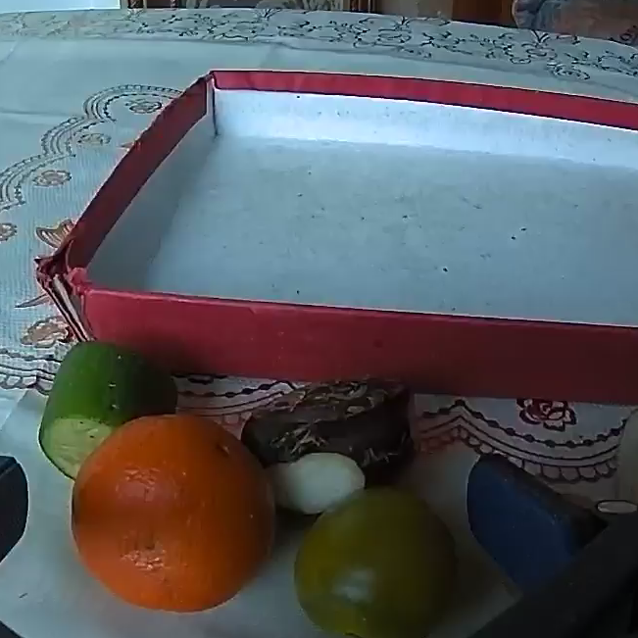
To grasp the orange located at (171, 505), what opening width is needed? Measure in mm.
Around 42 millimeters, I'd say.
